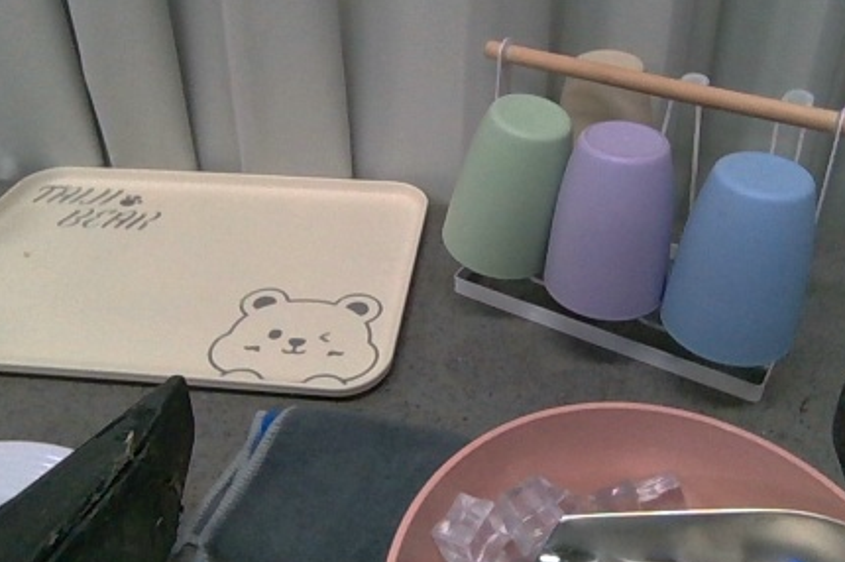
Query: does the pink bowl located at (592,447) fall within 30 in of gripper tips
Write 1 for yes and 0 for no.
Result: 1
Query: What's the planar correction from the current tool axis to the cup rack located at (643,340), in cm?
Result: The alignment correction needed for the cup rack located at (643,340) in the gripper frame is 13 cm right and 26 cm down.
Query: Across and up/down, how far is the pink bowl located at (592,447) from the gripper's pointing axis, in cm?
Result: The gripper should go 6 cm right and 20 cm down.
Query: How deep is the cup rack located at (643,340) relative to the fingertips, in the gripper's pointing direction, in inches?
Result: It's 13 in.
